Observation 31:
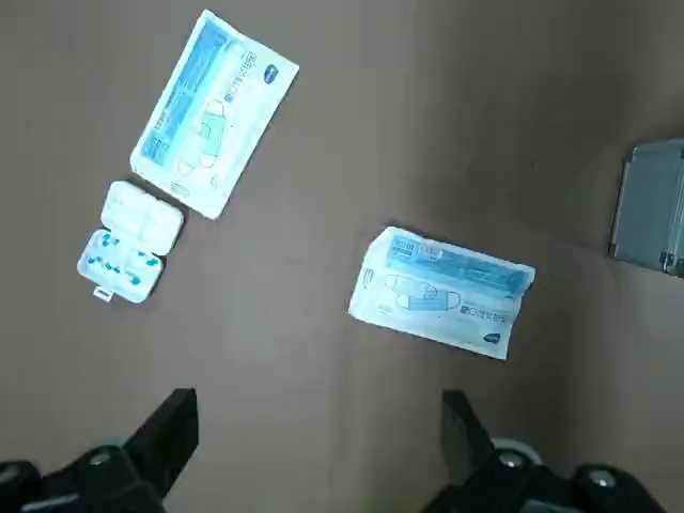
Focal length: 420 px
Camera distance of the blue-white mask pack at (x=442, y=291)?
59.7cm
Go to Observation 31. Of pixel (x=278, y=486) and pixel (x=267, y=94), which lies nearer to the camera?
pixel (x=267, y=94)
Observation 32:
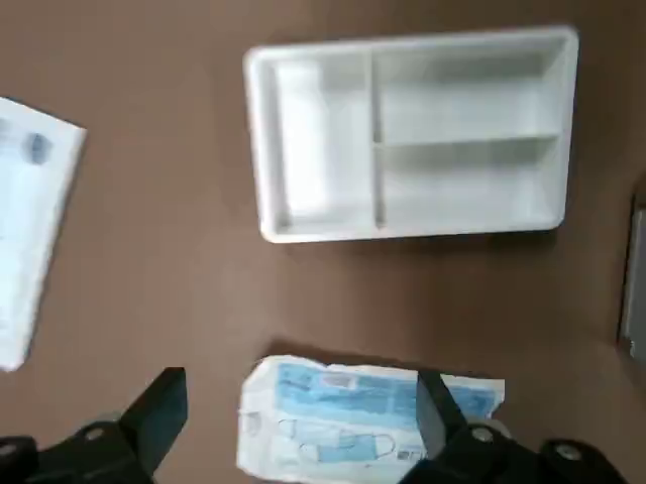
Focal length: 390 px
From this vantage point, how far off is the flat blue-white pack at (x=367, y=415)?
36.6cm
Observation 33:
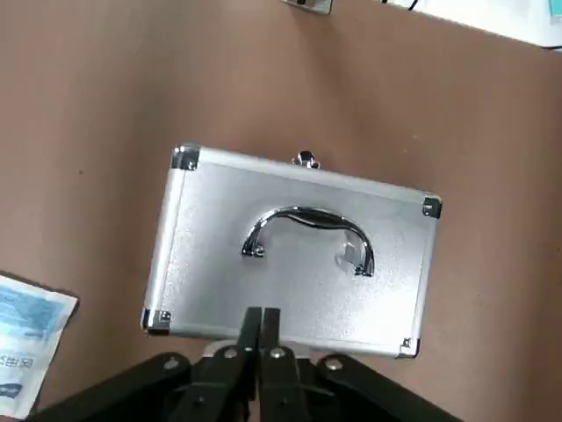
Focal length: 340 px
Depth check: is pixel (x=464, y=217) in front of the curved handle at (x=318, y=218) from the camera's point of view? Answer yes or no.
no
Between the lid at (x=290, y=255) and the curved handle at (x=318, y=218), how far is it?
3.9cm
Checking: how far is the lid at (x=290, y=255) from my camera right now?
28.8cm
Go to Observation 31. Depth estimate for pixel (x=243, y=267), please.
61.7cm
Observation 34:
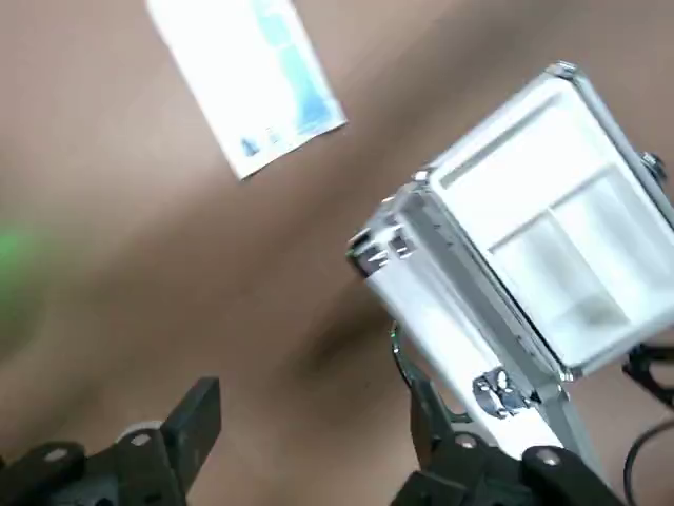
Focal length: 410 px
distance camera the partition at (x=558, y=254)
41.0cm
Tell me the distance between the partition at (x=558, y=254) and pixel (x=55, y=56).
63.7cm
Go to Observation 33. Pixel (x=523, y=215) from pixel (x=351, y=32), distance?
37.6cm
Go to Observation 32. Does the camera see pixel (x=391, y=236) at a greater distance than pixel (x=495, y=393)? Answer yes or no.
no
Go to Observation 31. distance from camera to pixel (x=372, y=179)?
58.9cm
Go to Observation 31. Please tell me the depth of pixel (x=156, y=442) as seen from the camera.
11.1cm
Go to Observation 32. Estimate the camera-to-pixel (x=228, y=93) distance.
32.0cm
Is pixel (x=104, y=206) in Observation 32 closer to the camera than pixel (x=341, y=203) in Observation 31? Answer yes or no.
yes
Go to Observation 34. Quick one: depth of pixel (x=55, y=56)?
50.9cm
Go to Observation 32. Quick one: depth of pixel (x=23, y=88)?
32.4cm
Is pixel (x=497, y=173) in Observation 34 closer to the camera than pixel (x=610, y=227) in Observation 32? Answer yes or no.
no
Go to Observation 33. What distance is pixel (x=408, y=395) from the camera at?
9.0cm
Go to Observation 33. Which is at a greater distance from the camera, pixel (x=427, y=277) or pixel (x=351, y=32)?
pixel (x=351, y=32)
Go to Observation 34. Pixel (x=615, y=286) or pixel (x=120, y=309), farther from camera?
pixel (x=120, y=309)
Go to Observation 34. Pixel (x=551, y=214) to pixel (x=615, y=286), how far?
10.0cm
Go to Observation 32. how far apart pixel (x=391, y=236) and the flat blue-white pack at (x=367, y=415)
17.7cm
